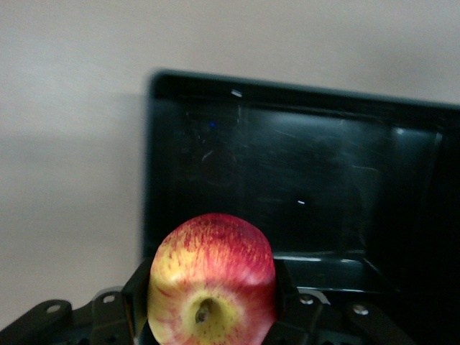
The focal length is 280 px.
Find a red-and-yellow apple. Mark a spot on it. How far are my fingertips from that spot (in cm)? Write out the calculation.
Where the fingertips would meet: at (214, 280), depth ≈ 16.4 cm
Red-and-yellow apple: at (213, 280), depth ≈ 12.7 cm
Forward = object depth - fingertip depth = 12.7 - 16.4 = -3.7 cm
Right of the fingertips ≈ 0.2 cm
Down from the fingertips ≈ -1.4 cm
Straight-line distance = √(forward² + right² + down²) = √((-3.7)² + 0.2² + (-1.4)²) = 4.0 cm
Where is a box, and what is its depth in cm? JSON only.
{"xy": [302, 165], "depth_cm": 31.3}
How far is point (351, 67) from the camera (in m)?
0.30
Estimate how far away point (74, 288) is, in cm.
33.4
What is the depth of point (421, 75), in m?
0.30
